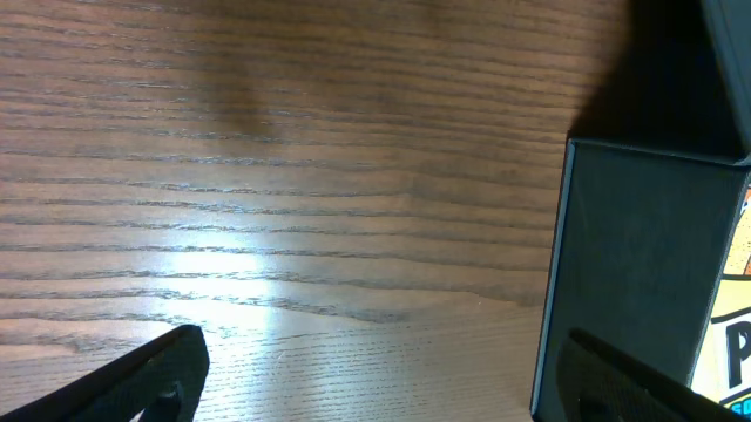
**Question:** For the yellow Pretz packet, what's the left/right correction for the gripper?
**Answer:** 5.3 inches to the right

**Question:** How far should the fingers shift up or down, in the wrist frame, to be in line with the yellow Pretz packet?
**Answer:** 2.0 inches down

**Question:** how far do I still have to push forward to be even with the yellow Pretz packet
**Answer:** about 1.3 inches

